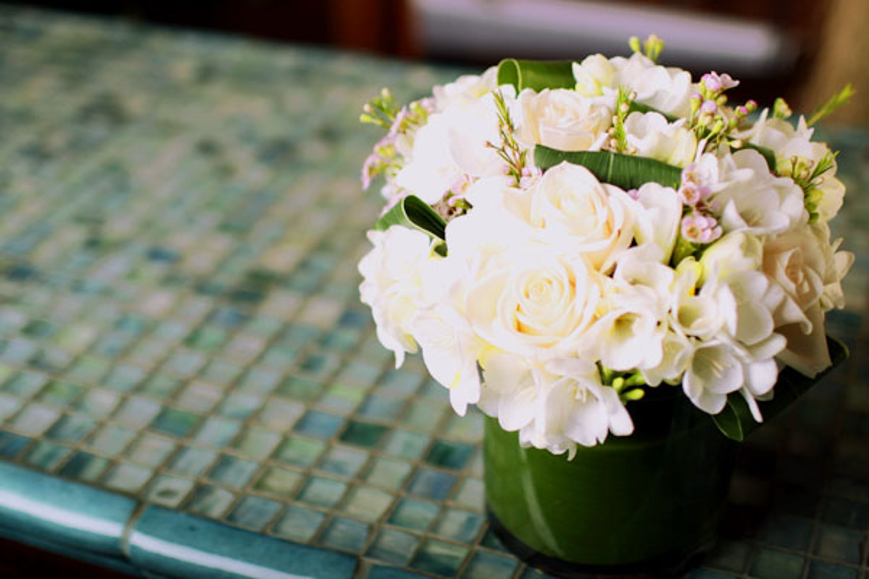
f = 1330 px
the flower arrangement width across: 19.8 centimeters.
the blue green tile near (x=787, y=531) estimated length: 2.5 centimeters.
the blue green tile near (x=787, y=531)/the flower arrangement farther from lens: The blue green tile.
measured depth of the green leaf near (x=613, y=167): 55.5 centimeters.
